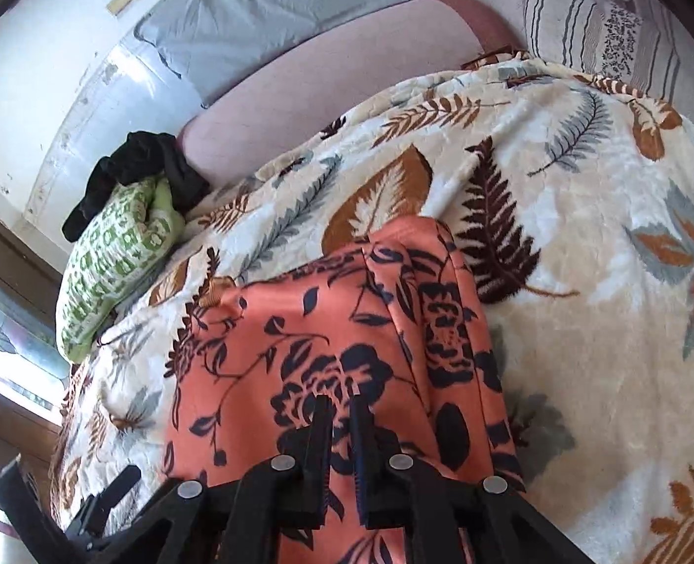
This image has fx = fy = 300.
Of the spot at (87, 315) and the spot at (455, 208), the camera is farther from the spot at (87, 315).
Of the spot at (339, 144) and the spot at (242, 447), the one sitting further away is the spot at (339, 144).
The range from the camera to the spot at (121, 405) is 344 mm.
